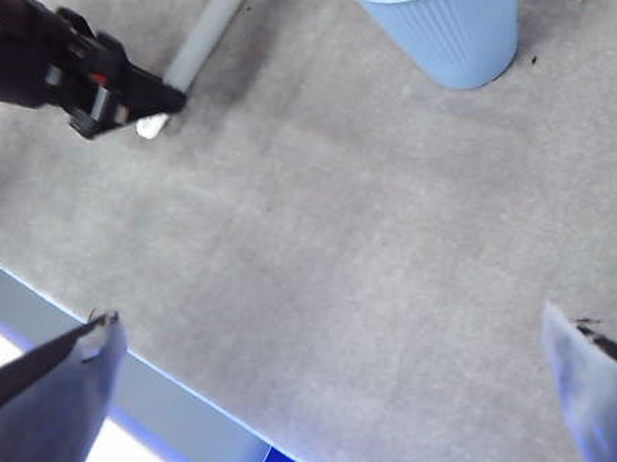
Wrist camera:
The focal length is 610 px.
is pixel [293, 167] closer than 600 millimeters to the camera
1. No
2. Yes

2.

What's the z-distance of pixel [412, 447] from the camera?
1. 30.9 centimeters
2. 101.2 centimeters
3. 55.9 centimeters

1.

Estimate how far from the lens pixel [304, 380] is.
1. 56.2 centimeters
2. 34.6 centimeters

2.

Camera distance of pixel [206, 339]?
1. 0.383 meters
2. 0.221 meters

1.

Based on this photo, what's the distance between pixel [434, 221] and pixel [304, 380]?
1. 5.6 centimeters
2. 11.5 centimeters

2.

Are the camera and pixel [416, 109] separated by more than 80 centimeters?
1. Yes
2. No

2.

